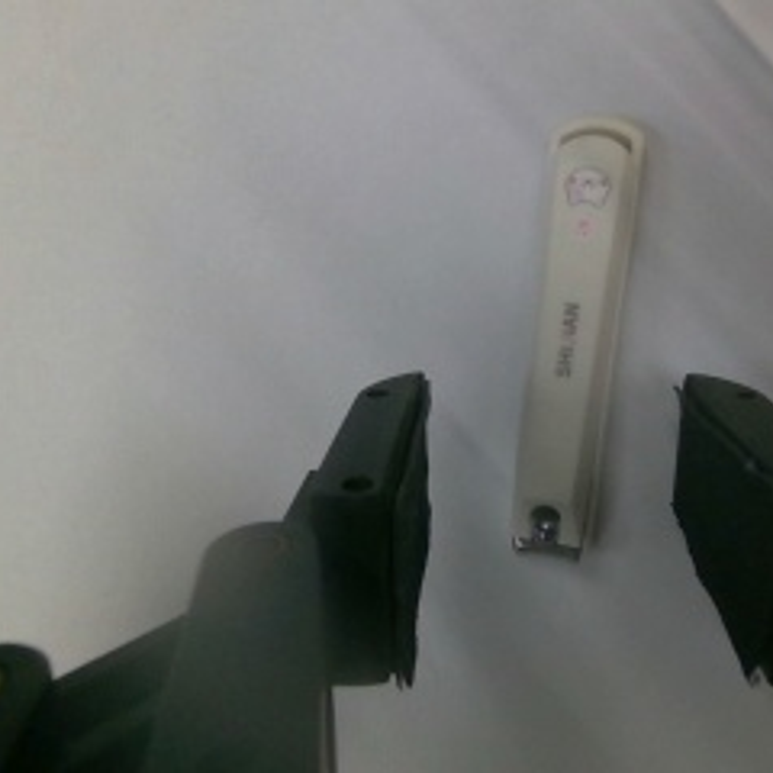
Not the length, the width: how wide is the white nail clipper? 0.012 meters
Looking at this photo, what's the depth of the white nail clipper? 0.117 meters
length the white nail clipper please 0.072 meters
